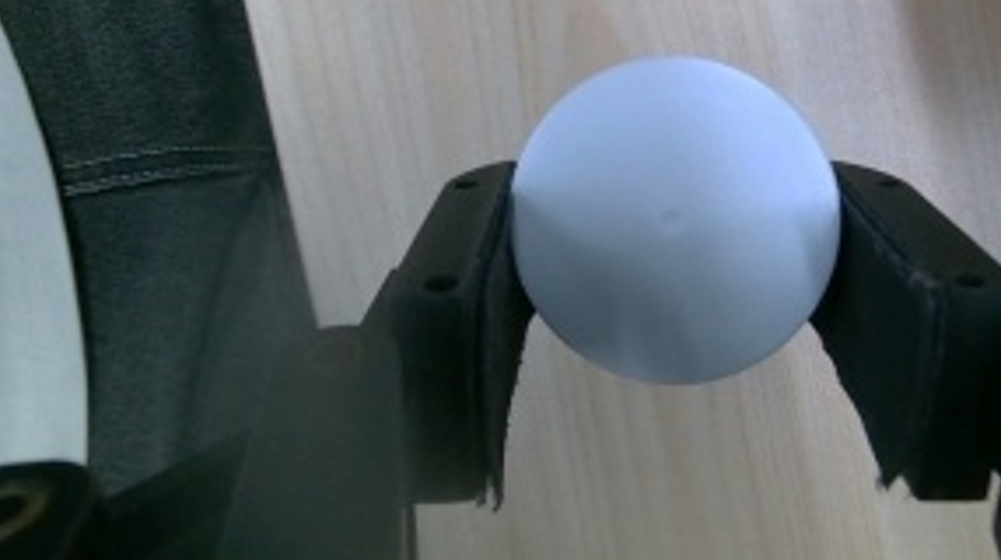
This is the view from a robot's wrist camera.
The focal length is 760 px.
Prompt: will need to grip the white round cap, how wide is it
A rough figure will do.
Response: Best guess: 36 mm.

